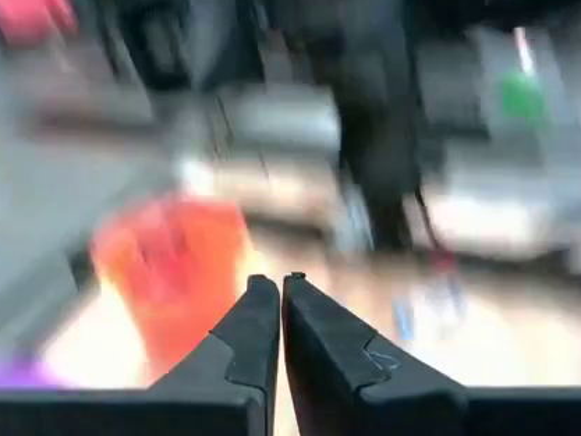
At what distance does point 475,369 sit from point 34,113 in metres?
4.073

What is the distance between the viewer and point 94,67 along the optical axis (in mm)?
4663

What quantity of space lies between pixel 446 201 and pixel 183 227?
1.518 feet

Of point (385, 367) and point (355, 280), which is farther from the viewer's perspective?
point (355, 280)

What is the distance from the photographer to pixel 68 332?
56.0 cm

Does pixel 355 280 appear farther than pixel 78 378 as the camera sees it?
Yes

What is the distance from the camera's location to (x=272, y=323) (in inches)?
3.11

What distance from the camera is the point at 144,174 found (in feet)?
8.845

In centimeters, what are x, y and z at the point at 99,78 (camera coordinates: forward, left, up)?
(435.7, 193.0, 140.9)

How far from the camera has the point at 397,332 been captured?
566 mm

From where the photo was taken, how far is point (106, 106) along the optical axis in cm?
372.6

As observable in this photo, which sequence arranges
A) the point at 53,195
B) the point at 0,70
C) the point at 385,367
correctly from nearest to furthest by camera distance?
1. the point at 385,367
2. the point at 53,195
3. the point at 0,70

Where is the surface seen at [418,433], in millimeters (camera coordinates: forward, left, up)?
(44, -12, -20)

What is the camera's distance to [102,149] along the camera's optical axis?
302.2cm

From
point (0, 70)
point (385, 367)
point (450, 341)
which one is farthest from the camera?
point (0, 70)

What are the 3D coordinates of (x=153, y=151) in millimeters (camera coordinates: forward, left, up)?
(2954, 922, 450)

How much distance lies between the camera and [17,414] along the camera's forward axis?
33 millimetres

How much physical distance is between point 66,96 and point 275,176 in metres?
3.818

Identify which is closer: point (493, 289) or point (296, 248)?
point (493, 289)

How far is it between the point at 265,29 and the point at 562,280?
0.576 meters

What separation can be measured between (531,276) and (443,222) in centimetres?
15.5

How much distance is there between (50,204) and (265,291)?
106.11 inches

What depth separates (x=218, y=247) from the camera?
0.552 metres
